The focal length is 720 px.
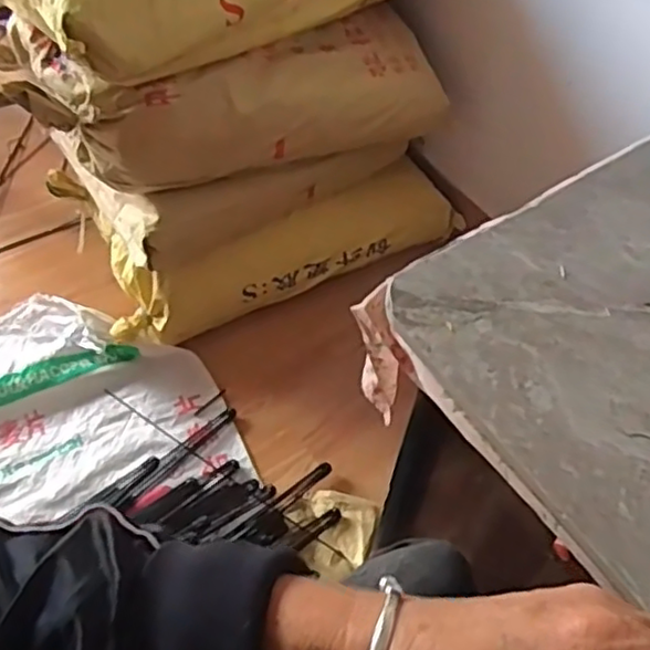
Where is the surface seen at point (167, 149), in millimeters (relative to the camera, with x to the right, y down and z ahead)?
(-230, -256, 1034)

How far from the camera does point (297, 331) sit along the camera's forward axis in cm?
136.3

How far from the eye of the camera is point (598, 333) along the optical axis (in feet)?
1.544

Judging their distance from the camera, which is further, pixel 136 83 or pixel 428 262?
pixel 136 83

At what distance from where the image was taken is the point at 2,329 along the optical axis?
1380 millimetres

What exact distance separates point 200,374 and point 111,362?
0.170m

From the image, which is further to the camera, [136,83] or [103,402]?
[103,402]

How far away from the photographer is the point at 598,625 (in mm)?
226

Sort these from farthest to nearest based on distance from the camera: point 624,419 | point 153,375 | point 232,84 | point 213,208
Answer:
1. point 153,375
2. point 213,208
3. point 232,84
4. point 624,419

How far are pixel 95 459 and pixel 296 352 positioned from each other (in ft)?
1.322

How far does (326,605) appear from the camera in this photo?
25.3cm

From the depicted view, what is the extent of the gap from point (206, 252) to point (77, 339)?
298mm

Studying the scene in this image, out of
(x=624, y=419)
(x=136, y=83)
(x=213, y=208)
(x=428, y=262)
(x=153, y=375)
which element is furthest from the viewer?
(x=153, y=375)

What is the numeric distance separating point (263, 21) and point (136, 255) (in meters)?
0.439

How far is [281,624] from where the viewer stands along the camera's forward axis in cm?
25.0

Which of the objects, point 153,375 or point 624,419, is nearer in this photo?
point 624,419

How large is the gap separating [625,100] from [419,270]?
846mm

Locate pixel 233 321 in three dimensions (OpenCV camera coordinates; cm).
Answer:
(-17.4, -0.9, 136.6)

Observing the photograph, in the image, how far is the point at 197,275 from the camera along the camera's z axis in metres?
1.261

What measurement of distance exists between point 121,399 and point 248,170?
0.477 meters

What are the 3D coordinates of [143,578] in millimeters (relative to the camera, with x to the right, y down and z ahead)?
(-67, 93, 267)

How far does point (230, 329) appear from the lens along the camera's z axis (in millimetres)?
1369

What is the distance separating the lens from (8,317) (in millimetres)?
1400
